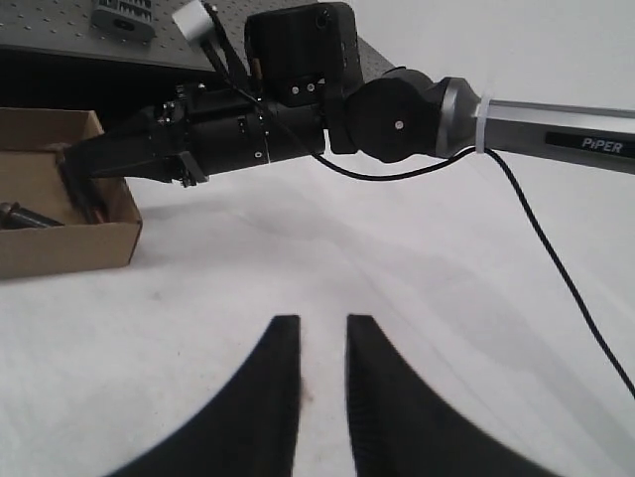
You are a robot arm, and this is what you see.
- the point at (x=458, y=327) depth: 53.6cm
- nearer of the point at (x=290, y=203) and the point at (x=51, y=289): The point at (x=51, y=289)
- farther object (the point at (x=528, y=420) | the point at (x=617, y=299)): The point at (x=617, y=299)
